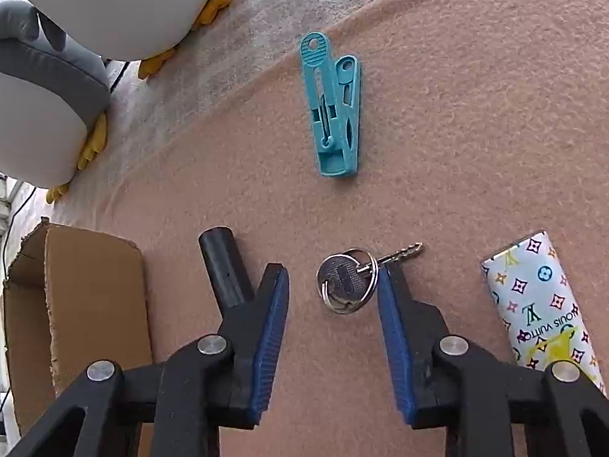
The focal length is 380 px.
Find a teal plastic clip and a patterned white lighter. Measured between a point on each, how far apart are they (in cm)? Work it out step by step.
Teal plastic clip: pixel (331, 80), depth: about 13.8 cm
Patterned white lighter: pixel (530, 288), depth: about 9.2 cm
Offset across the image: about 8.8 cm
Depth offset = 13.8 - 9.2 = 4.6 cm
Total distance = sqrt(offset across the image^2 + depth offset^2) = sqrt(8.8^2 + 4.6^2) = 9.9 cm
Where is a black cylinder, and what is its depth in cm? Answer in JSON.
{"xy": [220, 253], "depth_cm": 15.6}
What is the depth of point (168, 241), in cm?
19.8
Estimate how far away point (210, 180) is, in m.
0.191
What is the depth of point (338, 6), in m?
0.180
